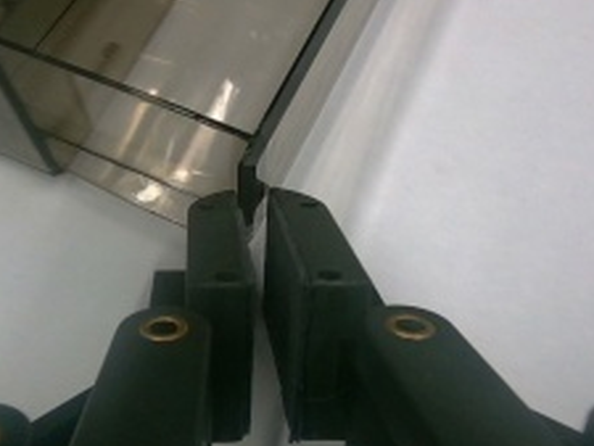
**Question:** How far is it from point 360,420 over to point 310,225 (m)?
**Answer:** approx. 0.030 meters

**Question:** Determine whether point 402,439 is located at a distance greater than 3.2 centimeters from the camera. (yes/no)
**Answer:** yes

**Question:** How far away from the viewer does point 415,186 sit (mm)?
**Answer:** approx. 124 millimeters

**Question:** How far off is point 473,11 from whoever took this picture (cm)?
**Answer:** approx. 14.7 centimeters

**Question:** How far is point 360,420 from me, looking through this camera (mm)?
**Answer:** approx. 76 millimeters

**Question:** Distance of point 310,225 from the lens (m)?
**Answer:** approx. 0.090 meters

